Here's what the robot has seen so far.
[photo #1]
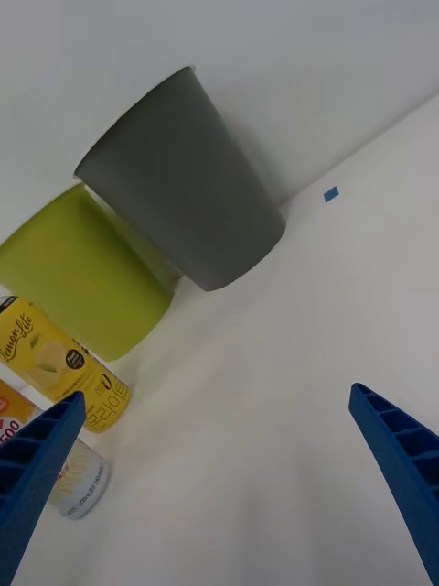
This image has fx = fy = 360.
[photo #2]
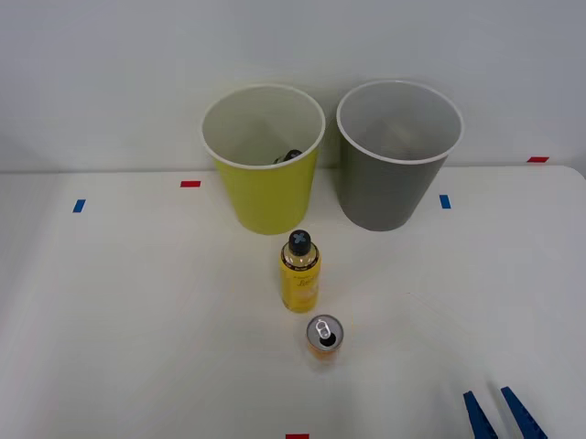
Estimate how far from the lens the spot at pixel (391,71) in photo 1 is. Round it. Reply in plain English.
I'd estimate 49 centimetres.
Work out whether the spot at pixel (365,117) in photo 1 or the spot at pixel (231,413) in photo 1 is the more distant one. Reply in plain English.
The spot at pixel (365,117) in photo 1 is the more distant one.
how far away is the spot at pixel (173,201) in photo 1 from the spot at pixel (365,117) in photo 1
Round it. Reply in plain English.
approx 32 centimetres
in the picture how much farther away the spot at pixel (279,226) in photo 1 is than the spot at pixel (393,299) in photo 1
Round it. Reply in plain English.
Looks like 24 centimetres.
